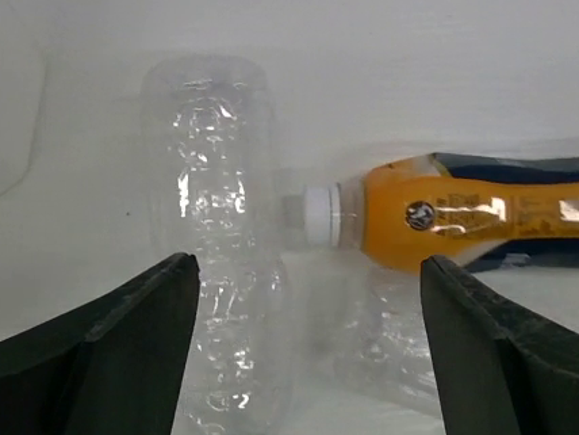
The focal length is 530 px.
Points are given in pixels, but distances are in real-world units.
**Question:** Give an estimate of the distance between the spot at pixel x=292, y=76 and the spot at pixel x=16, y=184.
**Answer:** 15.6 centimetres

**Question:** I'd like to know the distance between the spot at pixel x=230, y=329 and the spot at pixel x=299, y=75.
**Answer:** 14.4 centimetres

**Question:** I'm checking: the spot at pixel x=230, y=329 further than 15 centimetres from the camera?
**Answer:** Yes

